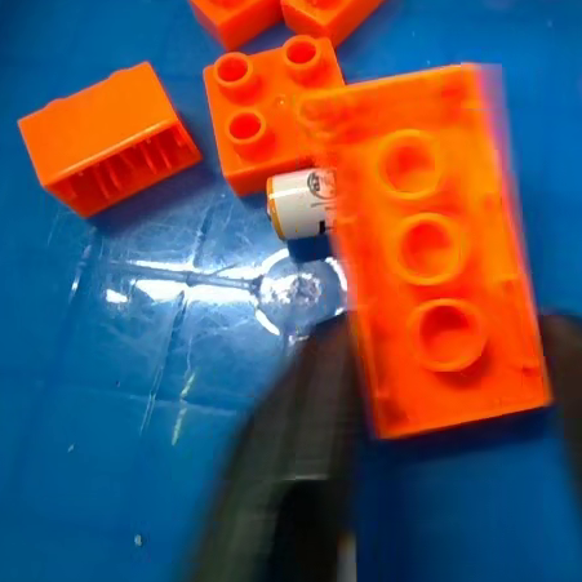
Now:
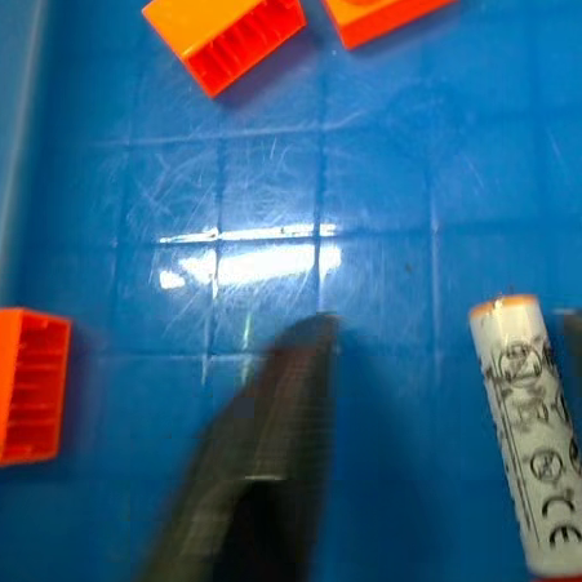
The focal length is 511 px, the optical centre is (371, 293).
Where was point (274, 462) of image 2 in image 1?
on the gripper
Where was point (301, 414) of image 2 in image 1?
on the gripper
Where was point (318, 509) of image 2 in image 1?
on the gripper
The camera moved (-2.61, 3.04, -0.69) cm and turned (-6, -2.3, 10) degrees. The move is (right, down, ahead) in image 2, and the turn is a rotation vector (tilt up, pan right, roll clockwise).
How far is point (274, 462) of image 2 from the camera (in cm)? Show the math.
Match in image 1: it moves with the camera, so can't triangulate
Depth by eye ≈ 6.3 cm
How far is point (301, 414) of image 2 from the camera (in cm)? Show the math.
Match in image 1: it moves with the camera, so can't triangulate
Depth by eye ≈ 7.0 cm
